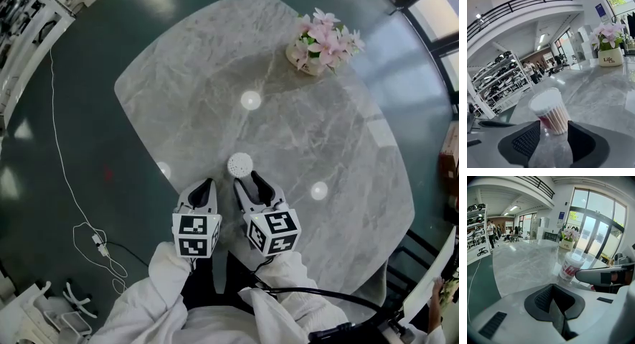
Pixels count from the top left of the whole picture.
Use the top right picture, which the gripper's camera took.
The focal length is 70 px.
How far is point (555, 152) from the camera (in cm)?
8.9
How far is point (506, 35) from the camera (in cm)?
202.8
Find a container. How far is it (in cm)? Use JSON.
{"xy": [549, 111], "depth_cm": 9.5}
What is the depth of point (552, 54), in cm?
521.9
